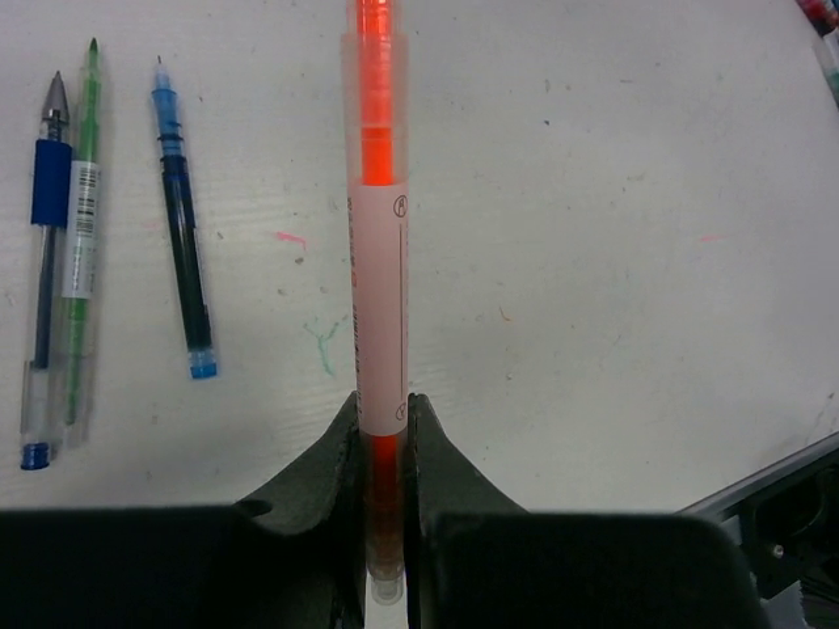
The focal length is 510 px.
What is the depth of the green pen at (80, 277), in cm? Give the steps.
Physical span ≈ 13.7 cm
Edges: (67, 443), (98, 67)
Apparent span = √((98 - 67)² + (443 - 67)²) = 377 px
Distance from the camera = focal length · physical span / apparent span = 510 · 13.7 / 377 = 18.5 cm
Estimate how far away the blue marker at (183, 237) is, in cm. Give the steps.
Physical span ≈ 12.4 cm
Edges: (158, 59), (204, 377)
Apparent span = √((204 - 158)² + (377 - 59)²) = 321 px
Distance from the camera = focal length · physical span / apparent span = 510 · 12.4 / 321 = 19.7 cm
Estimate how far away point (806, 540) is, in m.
0.37
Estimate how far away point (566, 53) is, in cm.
28.7
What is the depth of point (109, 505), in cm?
18.8
